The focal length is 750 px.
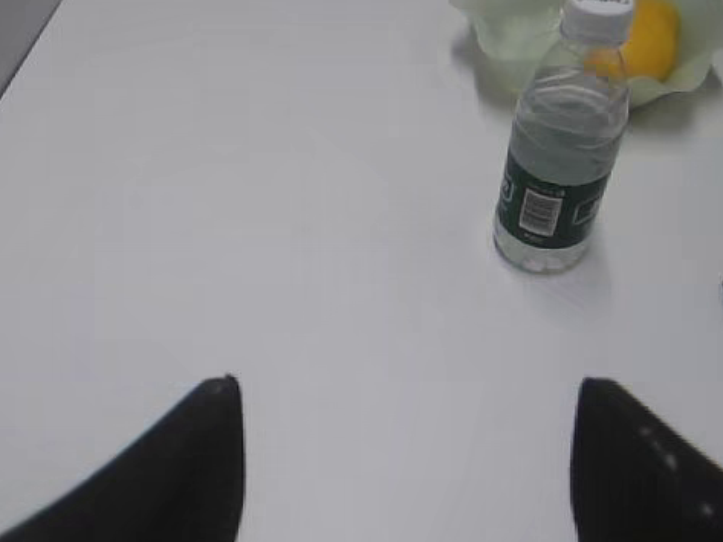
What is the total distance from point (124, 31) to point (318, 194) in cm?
25.2

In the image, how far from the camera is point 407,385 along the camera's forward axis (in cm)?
40.6

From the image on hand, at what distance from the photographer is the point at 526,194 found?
413 mm

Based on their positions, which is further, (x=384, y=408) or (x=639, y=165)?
(x=639, y=165)

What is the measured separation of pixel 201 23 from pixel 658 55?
0.36 m

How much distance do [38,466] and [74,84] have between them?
1.020 ft

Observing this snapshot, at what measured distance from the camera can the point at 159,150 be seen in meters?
0.53

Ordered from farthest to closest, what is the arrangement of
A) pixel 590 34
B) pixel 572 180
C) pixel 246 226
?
pixel 246 226 → pixel 572 180 → pixel 590 34

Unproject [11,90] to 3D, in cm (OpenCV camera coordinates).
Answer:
(-26.0, -13.4, 56.7)

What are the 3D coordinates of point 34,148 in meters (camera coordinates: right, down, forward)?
(-0.225, -0.085, 0.526)

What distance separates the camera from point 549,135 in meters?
0.38

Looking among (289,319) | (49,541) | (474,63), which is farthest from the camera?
(474,63)

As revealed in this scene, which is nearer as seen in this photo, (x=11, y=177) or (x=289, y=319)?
(x=289, y=319)

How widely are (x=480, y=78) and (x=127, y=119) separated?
268 mm

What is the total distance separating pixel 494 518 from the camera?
0.36 meters

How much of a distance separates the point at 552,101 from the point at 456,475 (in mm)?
192

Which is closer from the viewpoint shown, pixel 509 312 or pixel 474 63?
pixel 509 312

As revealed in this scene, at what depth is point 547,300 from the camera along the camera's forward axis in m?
0.44

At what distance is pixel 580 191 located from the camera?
0.40 m

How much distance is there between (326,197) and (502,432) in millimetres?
195

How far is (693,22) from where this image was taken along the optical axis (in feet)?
1.85

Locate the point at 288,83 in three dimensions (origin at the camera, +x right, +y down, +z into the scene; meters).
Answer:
(-0.057, -0.145, 0.577)

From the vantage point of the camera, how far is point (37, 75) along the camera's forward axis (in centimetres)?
57.9
